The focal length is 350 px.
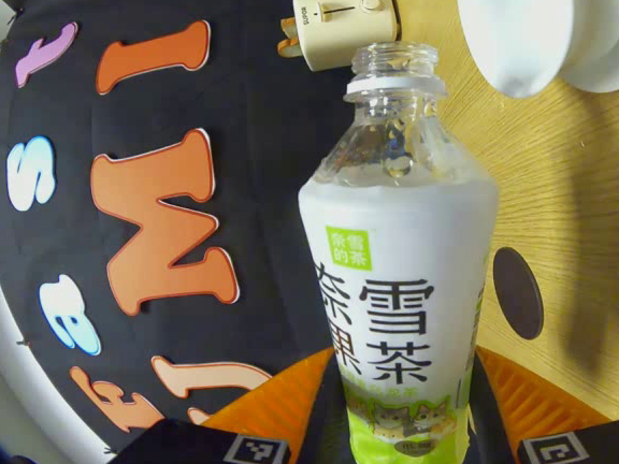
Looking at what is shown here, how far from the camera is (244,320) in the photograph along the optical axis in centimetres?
58.8

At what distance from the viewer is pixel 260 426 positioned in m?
0.09

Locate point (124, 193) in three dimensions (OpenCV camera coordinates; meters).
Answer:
(-0.370, -0.074, 0.603)

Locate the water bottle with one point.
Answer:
[398, 278]

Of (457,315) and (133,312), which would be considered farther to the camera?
(133,312)

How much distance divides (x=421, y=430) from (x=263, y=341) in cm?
52.2

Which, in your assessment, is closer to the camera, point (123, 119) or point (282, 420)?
point (282, 420)

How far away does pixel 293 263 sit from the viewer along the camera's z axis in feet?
1.94

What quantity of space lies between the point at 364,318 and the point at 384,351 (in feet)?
0.04

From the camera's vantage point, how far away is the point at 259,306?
1.923ft

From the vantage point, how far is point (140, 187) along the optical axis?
600 mm

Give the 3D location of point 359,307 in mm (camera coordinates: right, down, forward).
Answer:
(12, 23, 88)

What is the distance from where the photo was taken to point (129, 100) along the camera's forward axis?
61.3 centimetres

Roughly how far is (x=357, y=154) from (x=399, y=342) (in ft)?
0.19

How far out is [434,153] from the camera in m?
0.08

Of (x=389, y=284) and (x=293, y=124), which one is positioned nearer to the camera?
(x=389, y=284)

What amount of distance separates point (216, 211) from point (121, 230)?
207mm

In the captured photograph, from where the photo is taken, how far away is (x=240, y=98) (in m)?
0.60
